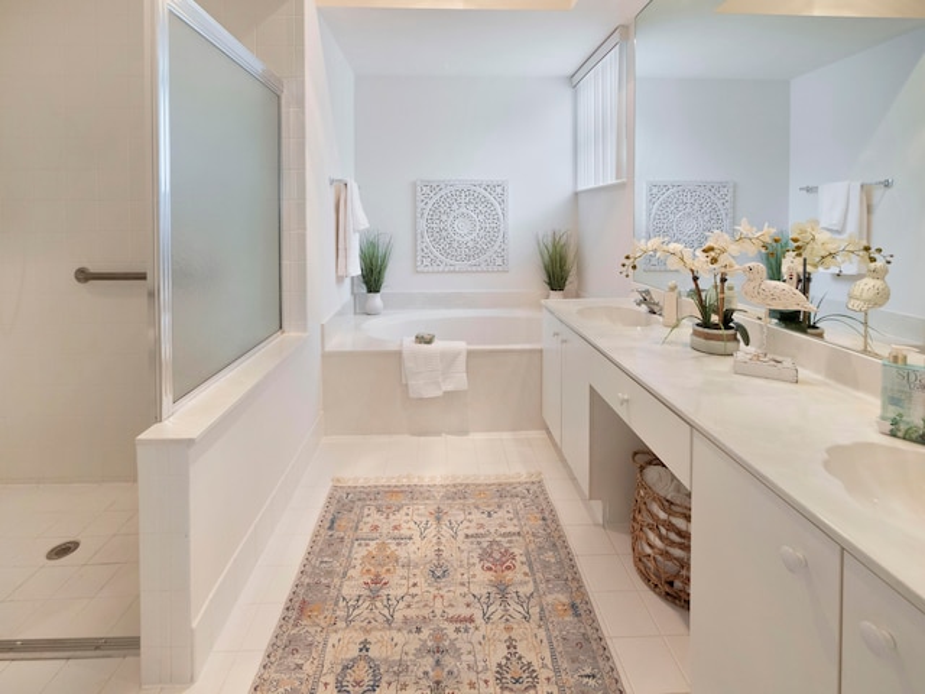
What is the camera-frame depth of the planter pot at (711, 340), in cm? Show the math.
Edge pixels: (690, 337), (739, 344)
True size parallel to the image plane ~ 15.8 cm
Size in pixels = sqrt((739 - 690)**2 + (344 - 337)**2) = 49 px
Focal length ~ 690 px
Distance = focal length * true size / size in pixels = 690 * 15.8 / 49 = 222.5 cm
